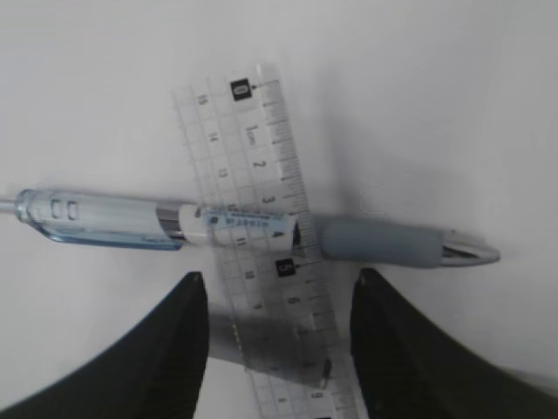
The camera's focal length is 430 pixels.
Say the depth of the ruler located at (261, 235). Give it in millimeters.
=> approx. 119 mm
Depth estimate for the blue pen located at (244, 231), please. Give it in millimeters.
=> approx. 120 mm
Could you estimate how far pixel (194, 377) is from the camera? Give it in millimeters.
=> approx. 103 mm
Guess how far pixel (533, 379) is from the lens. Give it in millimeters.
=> approx. 127 mm
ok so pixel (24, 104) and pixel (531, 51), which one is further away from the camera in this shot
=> pixel (24, 104)
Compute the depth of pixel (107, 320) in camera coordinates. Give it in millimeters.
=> approx. 142 mm
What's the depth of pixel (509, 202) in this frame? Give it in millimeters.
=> approx. 118 mm
